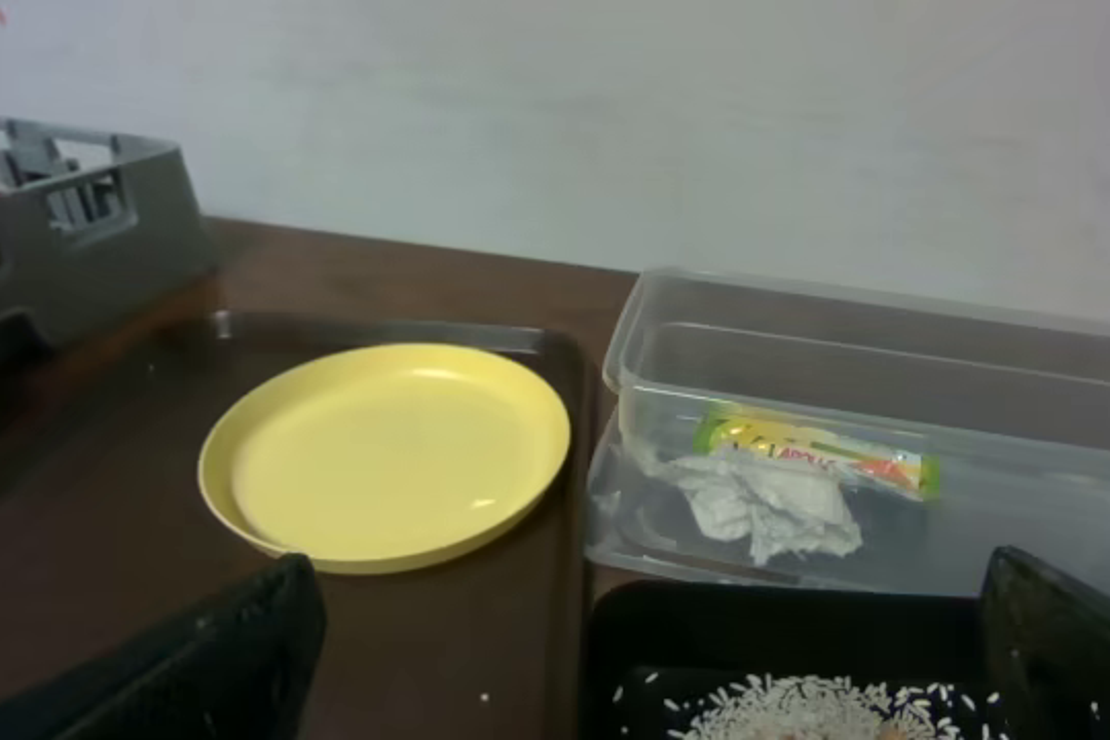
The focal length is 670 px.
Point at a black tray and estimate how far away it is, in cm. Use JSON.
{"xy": [449, 664], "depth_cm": 26.5}
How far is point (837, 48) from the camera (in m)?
0.501
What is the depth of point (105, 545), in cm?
30.2
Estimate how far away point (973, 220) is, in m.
0.545
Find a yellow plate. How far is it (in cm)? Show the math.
Location: (385, 455)
Opposite edges: (200, 459), (562, 459)
Span in the image = 562 - 200 = 362 px
True span ~ 18.8 cm
Distance = focal length * true span / span in the image = 670 * 18.8 / 362 = 34.8 cm
